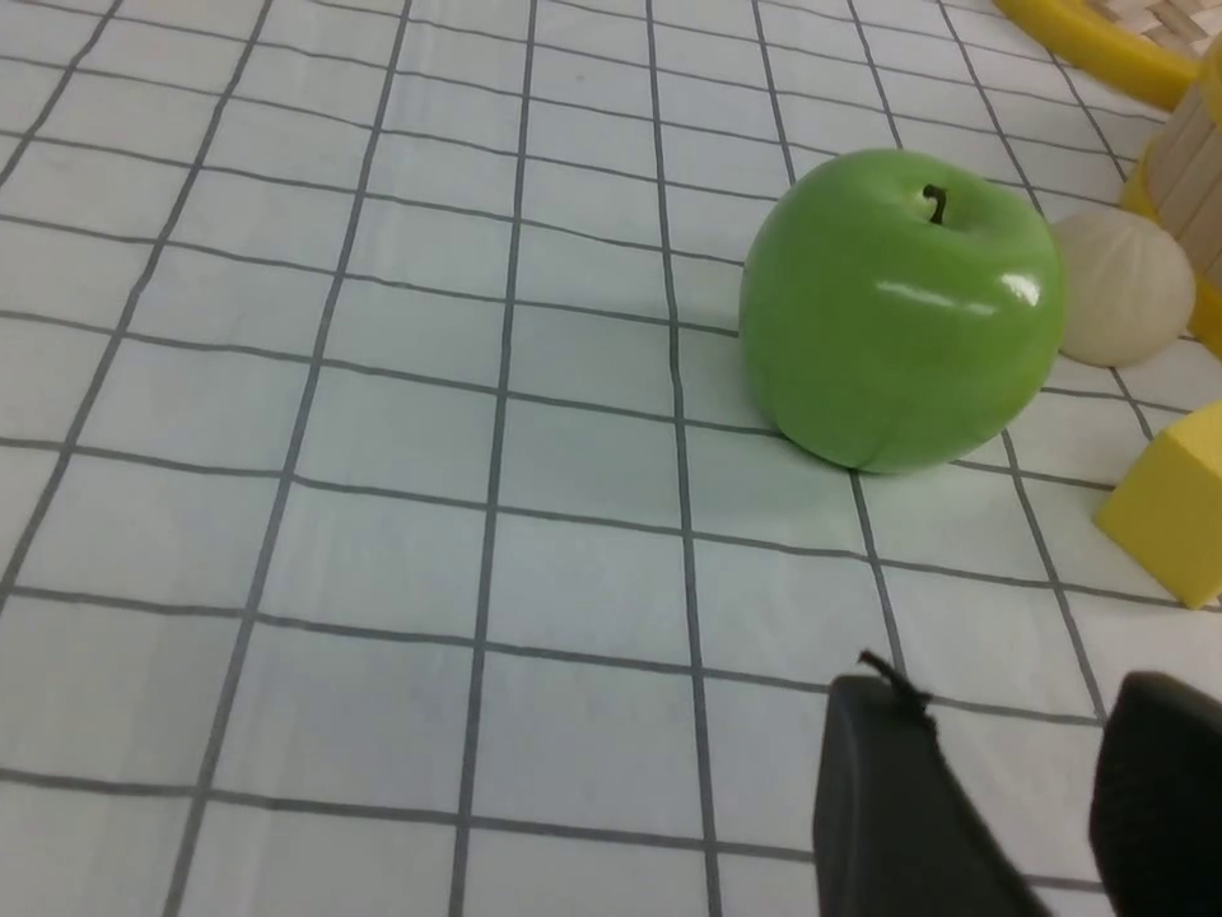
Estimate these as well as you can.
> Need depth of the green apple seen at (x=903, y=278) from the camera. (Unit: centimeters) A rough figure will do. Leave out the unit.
26
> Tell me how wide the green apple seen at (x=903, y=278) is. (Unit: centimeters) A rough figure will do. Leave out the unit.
8
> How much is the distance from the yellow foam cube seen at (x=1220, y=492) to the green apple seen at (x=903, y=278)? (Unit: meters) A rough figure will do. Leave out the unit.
0.10
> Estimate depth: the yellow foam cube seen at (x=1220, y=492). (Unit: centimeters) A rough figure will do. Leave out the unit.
28
